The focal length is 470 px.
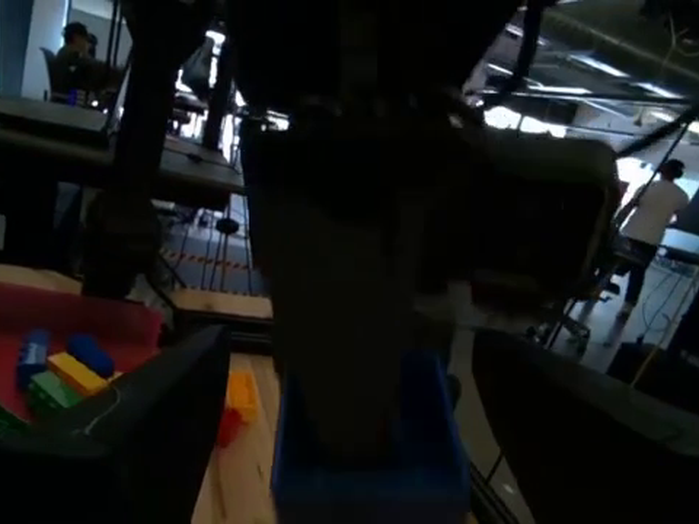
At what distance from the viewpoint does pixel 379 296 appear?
100 millimetres

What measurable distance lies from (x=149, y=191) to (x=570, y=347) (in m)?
3.551

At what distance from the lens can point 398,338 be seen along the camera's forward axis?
0.311 feet

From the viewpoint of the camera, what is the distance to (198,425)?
0.282 ft

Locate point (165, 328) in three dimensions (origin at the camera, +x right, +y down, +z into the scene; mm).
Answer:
(-229, 82, 569)

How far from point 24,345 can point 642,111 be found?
184.56 inches

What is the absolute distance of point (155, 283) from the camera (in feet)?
2.014

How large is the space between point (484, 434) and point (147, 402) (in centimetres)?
241.2

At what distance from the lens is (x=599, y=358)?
3371 millimetres

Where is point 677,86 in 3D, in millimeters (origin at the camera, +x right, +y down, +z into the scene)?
(2463, -1323, 3758)

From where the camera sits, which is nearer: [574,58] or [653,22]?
[653,22]

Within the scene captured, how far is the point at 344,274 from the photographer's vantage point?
0.334ft

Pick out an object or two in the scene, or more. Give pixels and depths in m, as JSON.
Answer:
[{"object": "blue block", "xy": [427, 427], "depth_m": 0.094}]

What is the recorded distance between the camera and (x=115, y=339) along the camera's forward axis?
50.9cm

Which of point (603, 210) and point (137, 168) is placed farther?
point (137, 168)

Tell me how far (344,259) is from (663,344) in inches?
104.30

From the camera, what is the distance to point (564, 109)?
165.53 inches

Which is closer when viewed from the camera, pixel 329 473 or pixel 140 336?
pixel 329 473
